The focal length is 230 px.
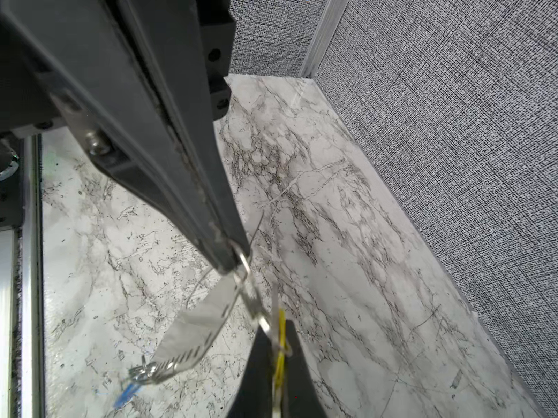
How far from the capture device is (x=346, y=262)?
0.474 m

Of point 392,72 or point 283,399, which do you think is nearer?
point 283,399

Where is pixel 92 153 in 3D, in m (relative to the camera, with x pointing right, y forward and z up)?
(-0.071, 0.089, 0.020)

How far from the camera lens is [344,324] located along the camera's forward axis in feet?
1.347

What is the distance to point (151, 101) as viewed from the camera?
0.062 metres

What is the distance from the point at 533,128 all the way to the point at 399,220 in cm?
28.4

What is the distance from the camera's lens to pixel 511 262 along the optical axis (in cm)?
48.6

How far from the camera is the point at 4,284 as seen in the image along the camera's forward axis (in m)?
0.289

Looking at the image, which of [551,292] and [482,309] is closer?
[551,292]

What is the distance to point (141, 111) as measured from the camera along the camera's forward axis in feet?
0.198

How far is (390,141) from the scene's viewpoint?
650 millimetres

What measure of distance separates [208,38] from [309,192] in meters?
0.450

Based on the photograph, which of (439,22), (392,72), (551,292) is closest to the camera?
(551,292)

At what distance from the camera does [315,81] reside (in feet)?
2.691

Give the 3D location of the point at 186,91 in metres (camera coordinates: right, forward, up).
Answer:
(-0.027, 0.067, 0.032)

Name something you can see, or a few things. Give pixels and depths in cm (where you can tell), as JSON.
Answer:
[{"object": "blue key", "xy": [126, 392], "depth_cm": 27.5}, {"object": "desk", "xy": [352, 270], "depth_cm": 47.0}, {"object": "keyring", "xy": [201, 323]}, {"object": "yellow key", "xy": [281, 347], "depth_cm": 7.8}]

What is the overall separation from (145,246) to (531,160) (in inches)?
27.28

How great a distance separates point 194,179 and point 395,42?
0.724 m
